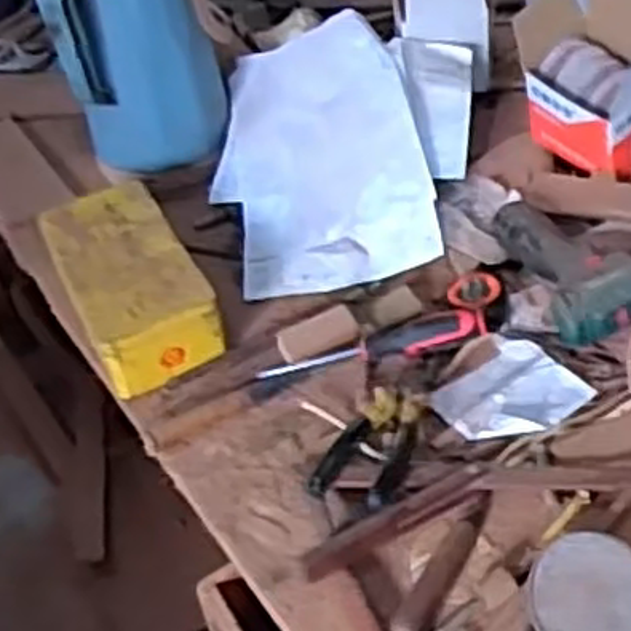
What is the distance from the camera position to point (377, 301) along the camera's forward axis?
3.373ft

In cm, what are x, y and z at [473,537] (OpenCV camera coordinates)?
(12.5, 17.3, 83.1)

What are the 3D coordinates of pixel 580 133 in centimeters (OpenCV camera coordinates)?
(27.8, -19.1, 106.5)

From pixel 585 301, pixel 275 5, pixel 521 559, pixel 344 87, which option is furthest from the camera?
pixel 275 5

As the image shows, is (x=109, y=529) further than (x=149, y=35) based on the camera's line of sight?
Yes

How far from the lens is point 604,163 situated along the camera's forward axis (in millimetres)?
1067

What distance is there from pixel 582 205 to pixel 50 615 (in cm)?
90.6

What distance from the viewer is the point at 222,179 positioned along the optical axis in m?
1.174

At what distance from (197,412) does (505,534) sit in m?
0.293

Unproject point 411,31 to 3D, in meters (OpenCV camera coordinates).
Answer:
(0.108, -0.325, 1.170)

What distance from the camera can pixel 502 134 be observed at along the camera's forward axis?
3.869 ft

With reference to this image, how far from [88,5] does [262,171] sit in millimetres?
247

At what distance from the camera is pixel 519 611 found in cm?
77.3

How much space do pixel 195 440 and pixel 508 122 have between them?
0.528 meters

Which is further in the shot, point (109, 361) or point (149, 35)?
point (149, 35)

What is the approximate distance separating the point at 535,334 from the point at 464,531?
0.733ft

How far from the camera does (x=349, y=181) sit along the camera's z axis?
1114mm

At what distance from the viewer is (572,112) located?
1.055 m

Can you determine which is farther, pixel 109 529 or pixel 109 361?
pixel 109 529

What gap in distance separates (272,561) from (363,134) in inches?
18.63

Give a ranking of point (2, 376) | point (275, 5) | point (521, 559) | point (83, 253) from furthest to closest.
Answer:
1. point (2, 376)
2. point (275, 5)
3. point (83, 253)
4. point (521, 559)

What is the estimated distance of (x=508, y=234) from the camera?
1005 mm

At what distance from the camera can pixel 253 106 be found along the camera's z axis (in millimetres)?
1212
